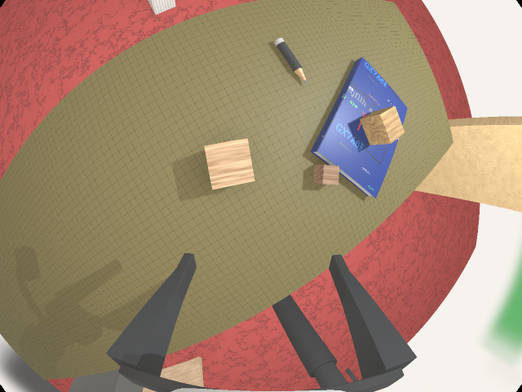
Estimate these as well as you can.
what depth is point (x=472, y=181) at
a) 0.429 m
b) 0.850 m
b
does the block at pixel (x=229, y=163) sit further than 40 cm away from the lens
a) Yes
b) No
b
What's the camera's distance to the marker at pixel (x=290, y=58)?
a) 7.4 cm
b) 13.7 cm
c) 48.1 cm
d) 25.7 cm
d
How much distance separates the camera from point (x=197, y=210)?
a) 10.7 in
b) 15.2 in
a
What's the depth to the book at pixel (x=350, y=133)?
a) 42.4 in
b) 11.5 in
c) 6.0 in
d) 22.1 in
b
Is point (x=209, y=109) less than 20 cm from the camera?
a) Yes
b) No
b
